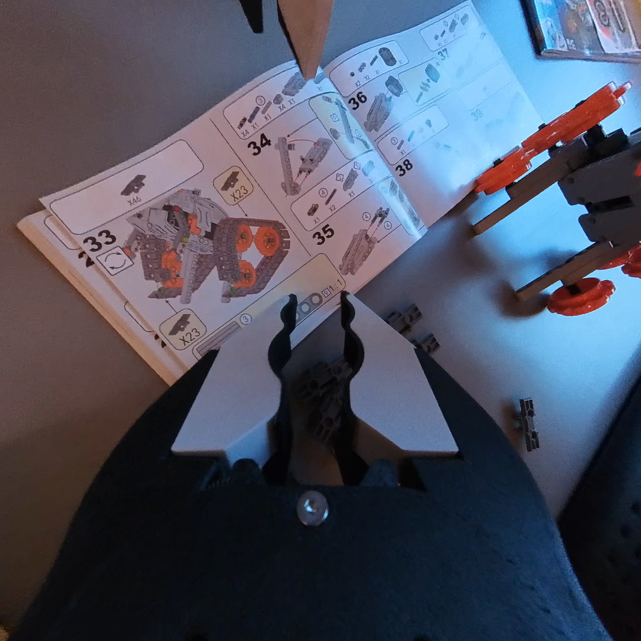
Question: How far from the camera would you say point column 358, row 429 is?
Answer: roughly 2.7in

Question: If I'm looking through this camera, how far away is point column 540, row 362?
Answer: roughly 8.6in

Question: Camera distance of point column 635, row 263?
Answer: roughly 7.5in

Question: the camera and point column 187, row 438 more than 1in apart? Reply YES or NO.
Answer: YES

Question: Work out how far point column 328, row 48 is from point column 358, row 429.
Answer: roughly 9.4in

